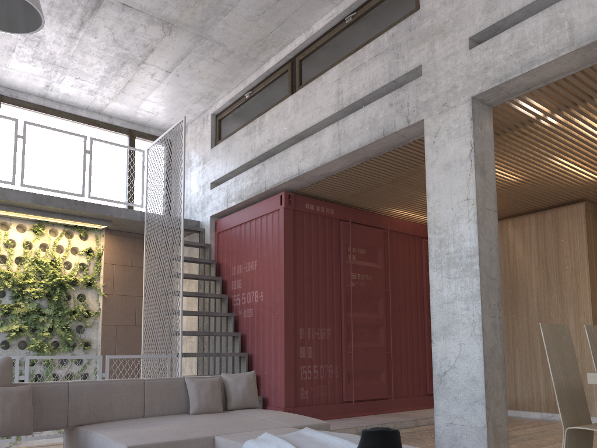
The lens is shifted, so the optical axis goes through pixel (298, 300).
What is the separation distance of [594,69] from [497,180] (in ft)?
8.69

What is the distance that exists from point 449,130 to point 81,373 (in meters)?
6.57

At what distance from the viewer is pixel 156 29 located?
21.3 ft

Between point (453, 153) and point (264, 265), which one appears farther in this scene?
point (264, 265)

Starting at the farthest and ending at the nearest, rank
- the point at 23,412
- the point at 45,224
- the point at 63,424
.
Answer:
the point at 45,224 > the point at 63,424 > the point at 23,412

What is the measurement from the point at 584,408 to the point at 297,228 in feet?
14.7

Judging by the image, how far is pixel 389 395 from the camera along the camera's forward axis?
25.8ft

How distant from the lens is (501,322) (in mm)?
4512

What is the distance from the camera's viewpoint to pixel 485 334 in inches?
171

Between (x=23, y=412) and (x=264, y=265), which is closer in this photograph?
(x=23, y=412)

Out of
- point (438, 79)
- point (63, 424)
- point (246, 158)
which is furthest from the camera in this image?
point (246, 158)

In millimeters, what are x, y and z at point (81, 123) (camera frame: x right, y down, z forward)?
(-3624, -2962, 8553)

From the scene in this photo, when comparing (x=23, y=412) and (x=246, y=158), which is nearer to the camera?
(x=23, y=412)

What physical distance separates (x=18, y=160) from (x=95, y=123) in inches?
56.9

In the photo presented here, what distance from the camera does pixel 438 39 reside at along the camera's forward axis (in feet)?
16.0

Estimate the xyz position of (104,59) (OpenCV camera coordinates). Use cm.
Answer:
(-272, -338, 715)

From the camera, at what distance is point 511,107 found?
4739 millimetres

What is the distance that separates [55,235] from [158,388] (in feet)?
16.5

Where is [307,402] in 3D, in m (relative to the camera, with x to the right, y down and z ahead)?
(0.12, 1.36, 6.87)

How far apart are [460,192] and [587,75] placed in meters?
1.36

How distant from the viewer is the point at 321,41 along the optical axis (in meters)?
6.40

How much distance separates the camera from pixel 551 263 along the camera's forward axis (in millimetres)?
7806

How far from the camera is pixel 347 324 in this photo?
7404 mm
